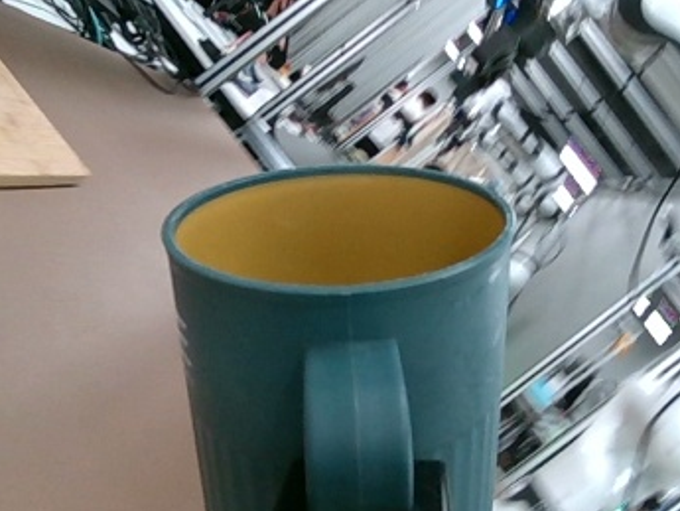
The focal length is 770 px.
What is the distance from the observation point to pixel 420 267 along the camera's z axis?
0.693 feet

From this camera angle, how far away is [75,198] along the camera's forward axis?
77.6 centimetres

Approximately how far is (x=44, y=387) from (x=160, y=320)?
0.237m

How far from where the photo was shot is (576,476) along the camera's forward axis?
3.519ft

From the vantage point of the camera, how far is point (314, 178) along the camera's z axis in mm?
208

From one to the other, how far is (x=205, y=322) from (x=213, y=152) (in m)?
1.366

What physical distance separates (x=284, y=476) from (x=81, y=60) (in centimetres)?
107.1

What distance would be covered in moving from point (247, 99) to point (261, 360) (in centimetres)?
228.1

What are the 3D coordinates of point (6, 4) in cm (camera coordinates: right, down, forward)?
(-42.0, -31.8, 99.1)

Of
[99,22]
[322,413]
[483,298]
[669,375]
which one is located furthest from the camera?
[99,22]

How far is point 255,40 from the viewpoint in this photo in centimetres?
172.5

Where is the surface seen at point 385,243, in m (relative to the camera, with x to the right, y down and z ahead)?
(0.013, -0.003, 0.213)

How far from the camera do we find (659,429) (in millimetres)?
996

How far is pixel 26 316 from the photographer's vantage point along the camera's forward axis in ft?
1.846

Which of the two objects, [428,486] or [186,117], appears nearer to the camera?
[428,486]

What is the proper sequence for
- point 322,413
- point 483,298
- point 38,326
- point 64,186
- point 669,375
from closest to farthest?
point 322,413, point 483,298, point 38,326, point 64,186, point 669,375

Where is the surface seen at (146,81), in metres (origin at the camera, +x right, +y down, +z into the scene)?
(-0.348, -0.316, 1.410)

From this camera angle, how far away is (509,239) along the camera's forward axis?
0.166 meters

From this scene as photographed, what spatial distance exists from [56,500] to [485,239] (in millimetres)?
366

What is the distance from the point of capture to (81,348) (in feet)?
1.967

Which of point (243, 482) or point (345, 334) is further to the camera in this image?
point (243, 482)

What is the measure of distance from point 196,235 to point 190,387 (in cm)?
3.5

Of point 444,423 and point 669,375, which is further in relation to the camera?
point 669,375
